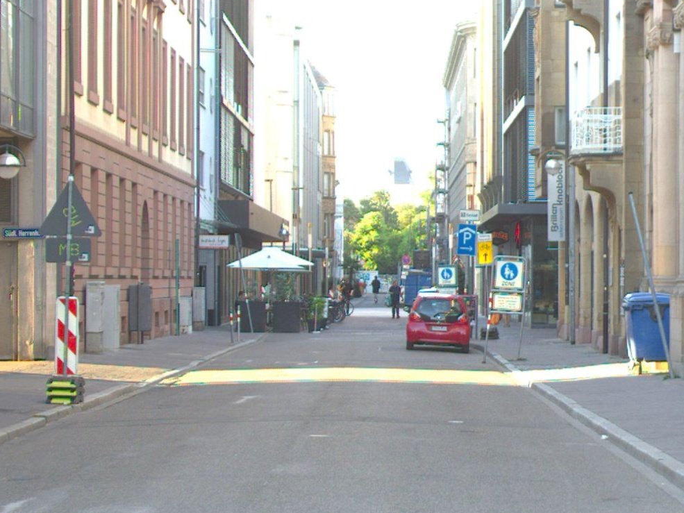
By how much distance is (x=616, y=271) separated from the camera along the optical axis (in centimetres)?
5904

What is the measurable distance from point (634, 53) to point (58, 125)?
1333 cm

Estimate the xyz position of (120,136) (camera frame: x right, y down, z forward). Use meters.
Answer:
(-4.88, -2.63, 52.92)

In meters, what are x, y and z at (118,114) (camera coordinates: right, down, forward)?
(-4.96, -3.12, 53.20)

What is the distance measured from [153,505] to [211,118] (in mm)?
61870

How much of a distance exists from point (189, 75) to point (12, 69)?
30548mm

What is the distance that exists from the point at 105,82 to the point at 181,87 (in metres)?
16.4

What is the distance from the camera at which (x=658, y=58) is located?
48452mm

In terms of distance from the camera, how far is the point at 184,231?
67264mm

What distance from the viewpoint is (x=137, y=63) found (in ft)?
186

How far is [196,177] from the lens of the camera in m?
71.1

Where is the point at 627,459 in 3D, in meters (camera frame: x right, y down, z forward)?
(2.45, 1.74, 20.38)

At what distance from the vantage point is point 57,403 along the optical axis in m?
28.9

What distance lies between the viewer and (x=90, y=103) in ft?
159

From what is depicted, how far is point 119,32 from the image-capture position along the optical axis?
5368 centimetres

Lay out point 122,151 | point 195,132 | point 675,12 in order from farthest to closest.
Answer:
1. point 195,132
2. point 122,151
3. point 675,12

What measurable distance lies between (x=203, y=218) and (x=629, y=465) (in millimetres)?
55944

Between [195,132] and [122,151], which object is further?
[195,132]

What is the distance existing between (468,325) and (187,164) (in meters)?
12.0

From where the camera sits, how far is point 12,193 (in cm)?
3924

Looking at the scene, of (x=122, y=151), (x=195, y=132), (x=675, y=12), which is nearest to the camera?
(x=675, y=12)

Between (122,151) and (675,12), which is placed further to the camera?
(122,151)
